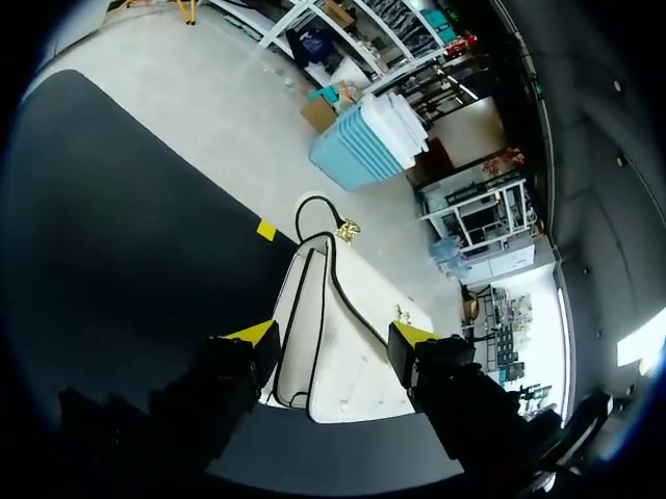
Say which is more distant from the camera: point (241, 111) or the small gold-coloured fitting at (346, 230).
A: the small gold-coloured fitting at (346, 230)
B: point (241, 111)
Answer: B
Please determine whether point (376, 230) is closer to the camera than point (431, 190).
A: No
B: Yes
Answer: B
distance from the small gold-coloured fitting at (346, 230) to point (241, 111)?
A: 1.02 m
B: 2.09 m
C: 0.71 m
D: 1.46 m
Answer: D
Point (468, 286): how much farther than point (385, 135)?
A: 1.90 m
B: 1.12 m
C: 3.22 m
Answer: C
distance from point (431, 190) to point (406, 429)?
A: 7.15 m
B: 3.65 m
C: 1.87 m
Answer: B
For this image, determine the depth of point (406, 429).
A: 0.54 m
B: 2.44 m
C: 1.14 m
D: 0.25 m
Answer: D
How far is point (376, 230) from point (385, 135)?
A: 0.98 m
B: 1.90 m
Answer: A
